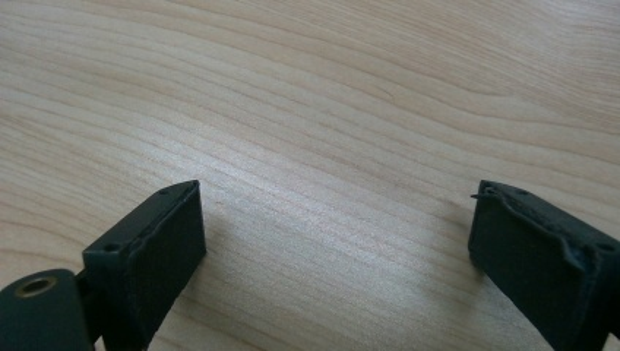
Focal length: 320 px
- From the camera, how far is pixel column 31, row 211?
- Its depth is about 4.1 inches.
- Of pixel column 149, row 114 and pixel column 515, row 198, which is a longer way from the camera?
- Pixel column 149, row 114 sits farther back.
- Is pixel column 322, row 274 nearer than 2 inches to the camera or not?
- no
- Work out how far pixel column 554, row 233 is from the camera's viewpoint.
- 2.4 inches or so.
